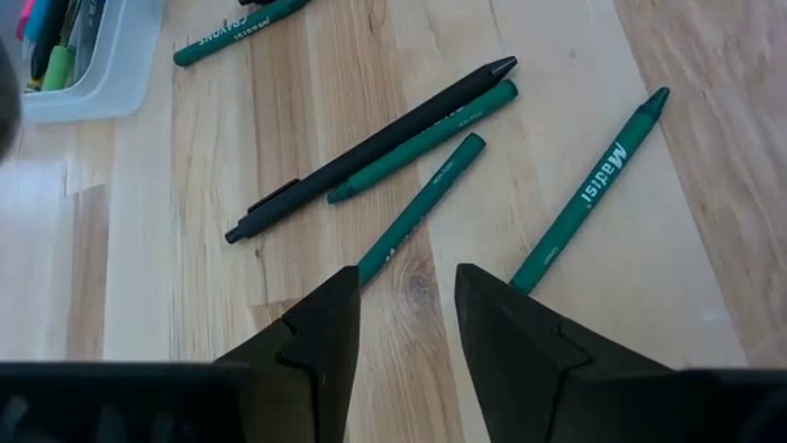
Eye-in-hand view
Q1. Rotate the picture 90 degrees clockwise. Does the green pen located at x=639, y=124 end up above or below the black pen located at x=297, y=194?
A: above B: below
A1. B

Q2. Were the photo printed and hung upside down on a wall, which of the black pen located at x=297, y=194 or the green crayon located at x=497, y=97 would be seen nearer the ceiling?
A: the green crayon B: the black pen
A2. B

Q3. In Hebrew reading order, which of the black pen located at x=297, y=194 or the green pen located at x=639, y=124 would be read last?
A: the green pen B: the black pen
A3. B

